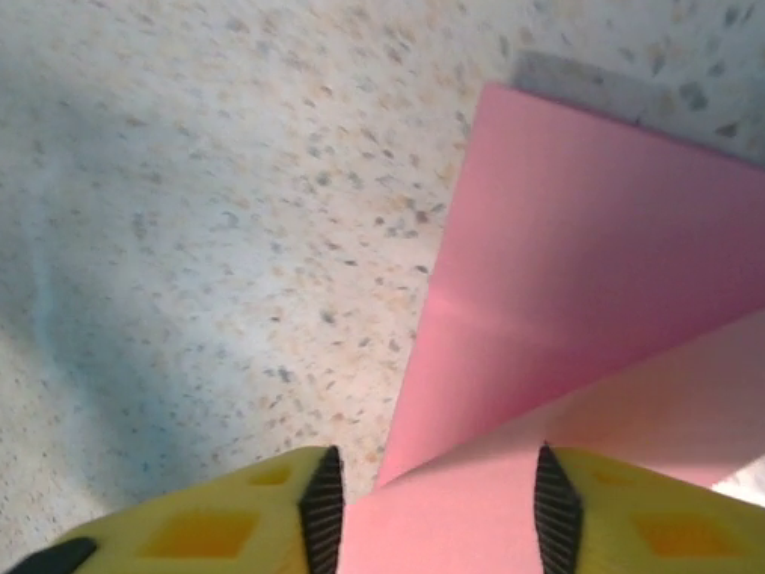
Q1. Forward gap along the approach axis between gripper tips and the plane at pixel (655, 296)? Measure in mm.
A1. 20 millimetres

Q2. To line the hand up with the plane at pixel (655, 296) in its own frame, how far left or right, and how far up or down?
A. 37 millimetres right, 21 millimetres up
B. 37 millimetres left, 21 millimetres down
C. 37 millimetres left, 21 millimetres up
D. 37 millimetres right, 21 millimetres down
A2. A

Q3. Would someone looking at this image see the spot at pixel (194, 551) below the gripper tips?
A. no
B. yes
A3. B

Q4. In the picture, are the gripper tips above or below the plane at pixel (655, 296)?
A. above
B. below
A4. B

